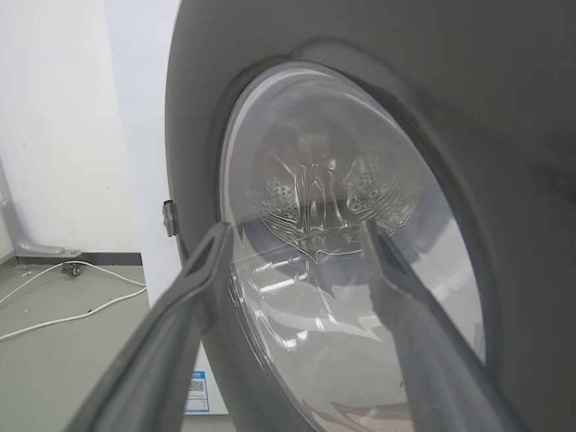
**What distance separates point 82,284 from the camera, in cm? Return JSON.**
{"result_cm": 106.1}

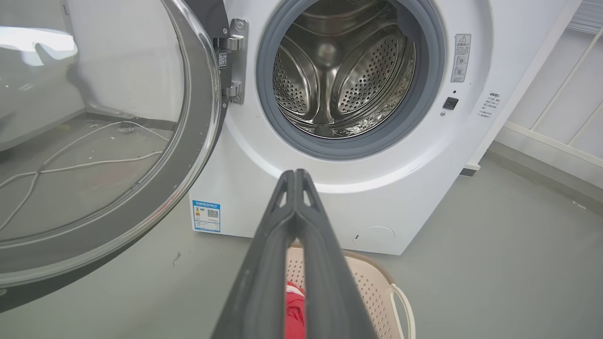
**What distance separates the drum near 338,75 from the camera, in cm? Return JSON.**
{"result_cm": 78.6}

